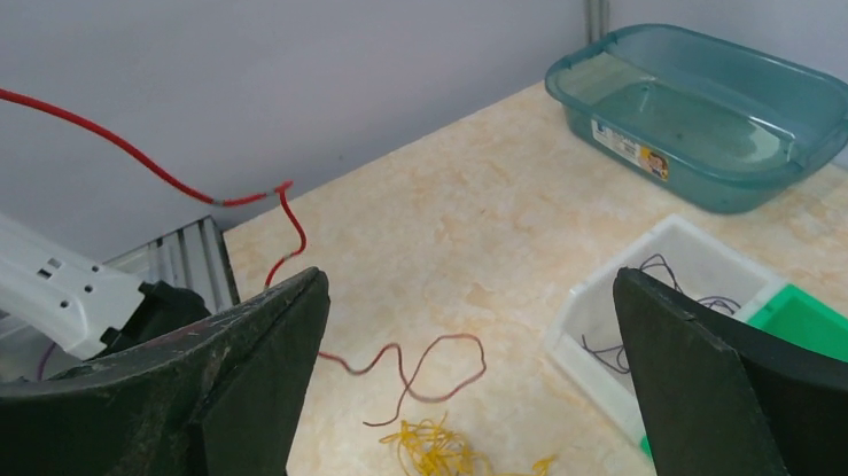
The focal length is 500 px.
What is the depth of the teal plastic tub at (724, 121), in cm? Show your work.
Real size ≈ 37.1 cm
Edge pixels: (551, 68), (827, 162)
Size in the image = √((827 − 551)² + (162 − 68)²) = 292 px
Distance from the camera = focal length × real size / size in the image = 500 × 37.1 / 292 = 63.5 cm
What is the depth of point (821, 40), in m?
0.60
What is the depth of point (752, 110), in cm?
69.7
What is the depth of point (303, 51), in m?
0.68
